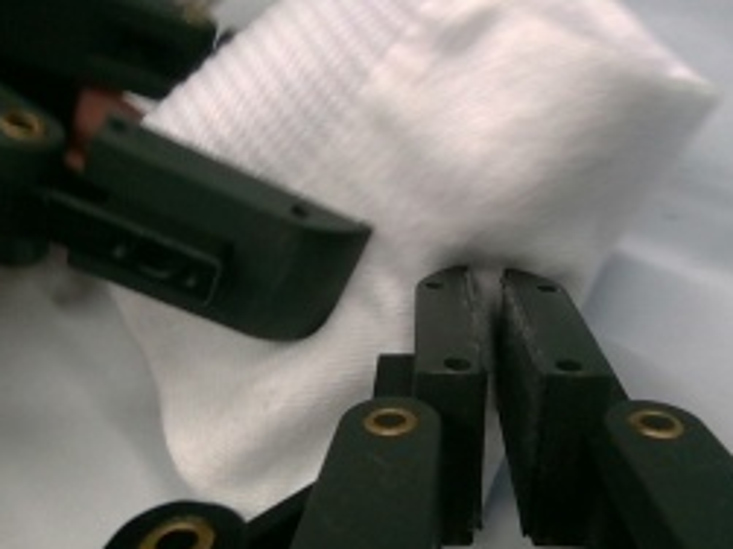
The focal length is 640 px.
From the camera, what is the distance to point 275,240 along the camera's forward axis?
9.2 centimetres

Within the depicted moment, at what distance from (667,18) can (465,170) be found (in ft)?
0.341

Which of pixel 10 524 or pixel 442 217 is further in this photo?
pixel 10 524

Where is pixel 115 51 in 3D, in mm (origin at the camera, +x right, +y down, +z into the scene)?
(-50, -45, 135)

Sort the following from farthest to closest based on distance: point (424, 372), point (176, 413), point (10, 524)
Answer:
point (10, 524)
point (176, 413)
point (424, 372)

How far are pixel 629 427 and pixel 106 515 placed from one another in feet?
0.369

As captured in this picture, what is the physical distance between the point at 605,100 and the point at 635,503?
51 mm

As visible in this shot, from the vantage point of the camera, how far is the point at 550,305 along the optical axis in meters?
0.079

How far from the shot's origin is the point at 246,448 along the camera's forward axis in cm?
11.0

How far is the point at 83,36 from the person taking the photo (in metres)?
0.132

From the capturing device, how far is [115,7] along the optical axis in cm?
13.0

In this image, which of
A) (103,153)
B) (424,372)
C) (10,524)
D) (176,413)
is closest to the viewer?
(424,372)

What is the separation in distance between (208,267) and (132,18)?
0.214 ft

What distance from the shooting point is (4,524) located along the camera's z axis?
140mm

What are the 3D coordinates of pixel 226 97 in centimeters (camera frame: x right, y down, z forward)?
(-2.3, -3.0, 11.1)

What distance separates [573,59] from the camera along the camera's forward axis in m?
0.079

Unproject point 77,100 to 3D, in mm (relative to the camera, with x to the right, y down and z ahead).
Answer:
(-60, -36, 141)

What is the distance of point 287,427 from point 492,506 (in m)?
0.038

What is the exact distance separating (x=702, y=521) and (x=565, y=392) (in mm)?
19

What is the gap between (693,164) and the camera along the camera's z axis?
0.434ft

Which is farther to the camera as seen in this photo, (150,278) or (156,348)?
(156,348)

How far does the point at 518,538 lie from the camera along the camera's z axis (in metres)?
0.100
